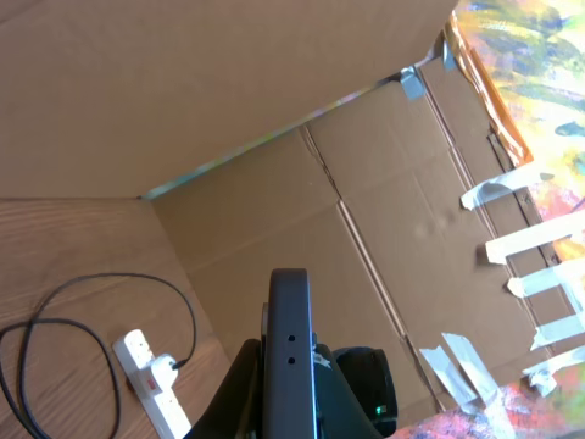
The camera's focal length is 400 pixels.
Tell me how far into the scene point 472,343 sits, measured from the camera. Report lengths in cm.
Somewhere near 96.7 centimeters.

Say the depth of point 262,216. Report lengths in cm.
Estimated at 100.1 centimeters.

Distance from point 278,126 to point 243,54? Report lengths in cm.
My estimate is 43.9 centimeters.

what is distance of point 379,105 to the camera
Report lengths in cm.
Looks like 96.6 centimeters.

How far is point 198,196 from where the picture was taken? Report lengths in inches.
Point 198,196 sits about 39.9 inches away.

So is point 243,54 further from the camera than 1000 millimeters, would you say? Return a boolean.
false

